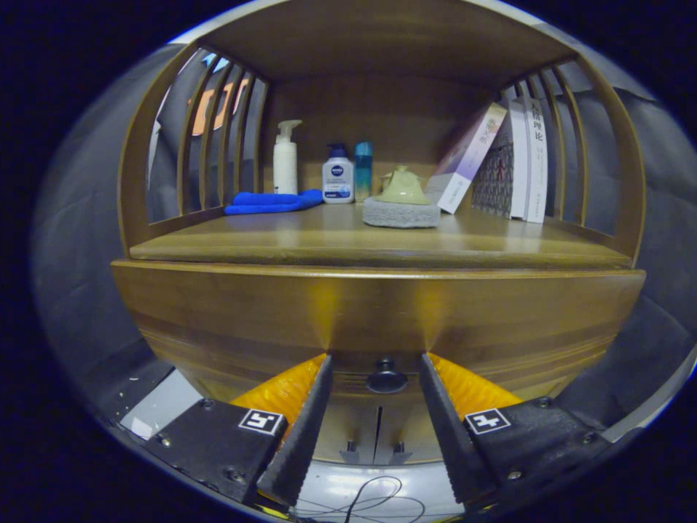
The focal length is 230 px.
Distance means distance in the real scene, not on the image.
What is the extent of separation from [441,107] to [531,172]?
0.27m

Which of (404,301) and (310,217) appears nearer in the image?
(404,301)

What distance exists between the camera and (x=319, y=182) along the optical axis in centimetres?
47.3

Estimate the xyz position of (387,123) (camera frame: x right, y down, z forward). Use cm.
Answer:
(6.9, -33.1, 40.0)

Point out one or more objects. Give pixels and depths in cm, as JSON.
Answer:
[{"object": "soft blue cloth", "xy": [271, 202], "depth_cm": 34.8}, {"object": "cabinet", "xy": [374, 320], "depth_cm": 12.8}, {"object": "books", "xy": [525, 160], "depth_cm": 24.4}, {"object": "drawer knob", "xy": [386, 377], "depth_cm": 12.8}]

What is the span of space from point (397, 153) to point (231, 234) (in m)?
0.39

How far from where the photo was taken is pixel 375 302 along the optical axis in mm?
124

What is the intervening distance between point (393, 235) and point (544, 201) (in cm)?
30.4

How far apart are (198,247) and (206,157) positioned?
0.24m

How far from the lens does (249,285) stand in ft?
0.42

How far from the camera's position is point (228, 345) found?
6.04 inches

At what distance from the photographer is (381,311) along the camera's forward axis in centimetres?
12.5

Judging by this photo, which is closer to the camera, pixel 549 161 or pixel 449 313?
pixel 449 313

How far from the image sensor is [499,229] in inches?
7.58

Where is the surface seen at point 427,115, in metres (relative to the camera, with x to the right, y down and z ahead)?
(0.151, -0.357, 0.377)

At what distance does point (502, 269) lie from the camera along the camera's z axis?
0.12 m

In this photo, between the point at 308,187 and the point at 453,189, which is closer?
the point at 453,189

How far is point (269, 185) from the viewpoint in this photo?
47.5cm
